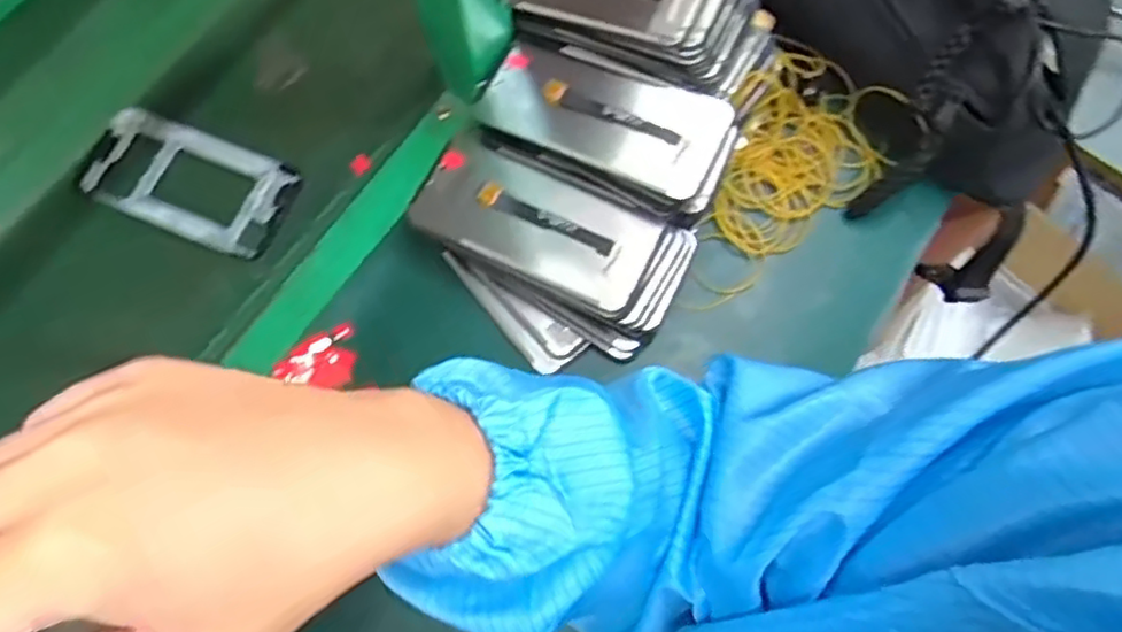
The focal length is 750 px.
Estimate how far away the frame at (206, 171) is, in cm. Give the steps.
Edge pixels: (93, 145), (281, 217)
Physical span ≈ 14.8 cm
Span in pixels = √((281 - 93)² + (217 - 145)²) = 201 px
Distance from the camera = focal length × physical span / span in pixels = 750 × 14.8 / 201 = 55.2 cm
